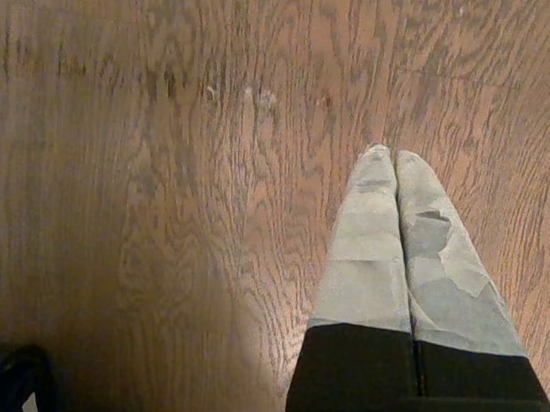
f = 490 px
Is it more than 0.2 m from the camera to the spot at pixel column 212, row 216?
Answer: Yes.
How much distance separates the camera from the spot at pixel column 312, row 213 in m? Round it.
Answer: 0.52 m.
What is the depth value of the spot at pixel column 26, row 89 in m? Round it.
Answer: 0.53 m.
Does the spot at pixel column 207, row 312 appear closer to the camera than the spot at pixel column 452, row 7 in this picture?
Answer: No.
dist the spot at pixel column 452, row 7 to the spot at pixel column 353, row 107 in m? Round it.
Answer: 0.14 m.
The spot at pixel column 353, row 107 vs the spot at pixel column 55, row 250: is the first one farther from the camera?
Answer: No.
